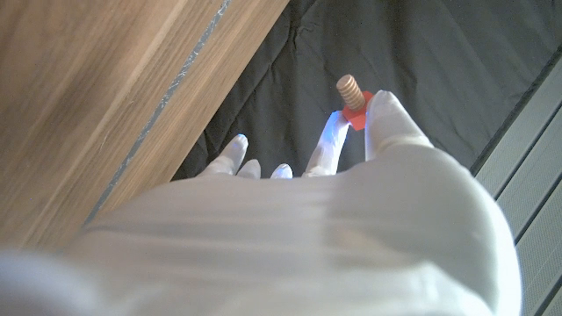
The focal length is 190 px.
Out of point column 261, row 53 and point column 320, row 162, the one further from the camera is point column 261, row 53.
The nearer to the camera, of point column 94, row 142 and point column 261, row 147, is point column 94, row 142.
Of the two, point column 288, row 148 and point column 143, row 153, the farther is point column 288, row 148.
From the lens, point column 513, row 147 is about 84 centimetres away.
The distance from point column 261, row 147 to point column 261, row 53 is 25 centimetres.
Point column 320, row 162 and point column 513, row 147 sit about 120 centimetres from each other.
